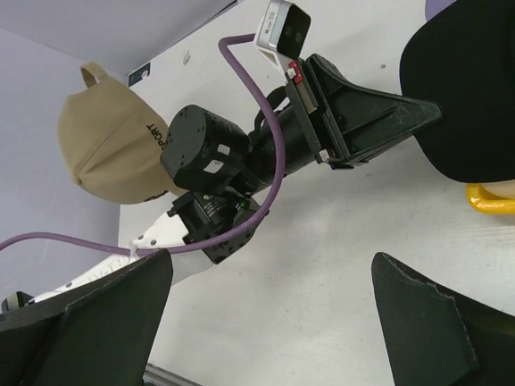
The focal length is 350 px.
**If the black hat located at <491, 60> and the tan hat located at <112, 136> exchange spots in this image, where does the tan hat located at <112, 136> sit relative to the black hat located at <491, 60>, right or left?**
Right.

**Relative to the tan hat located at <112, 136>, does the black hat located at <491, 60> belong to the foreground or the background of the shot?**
The foreground.

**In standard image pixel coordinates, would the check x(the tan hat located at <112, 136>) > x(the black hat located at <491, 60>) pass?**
No.

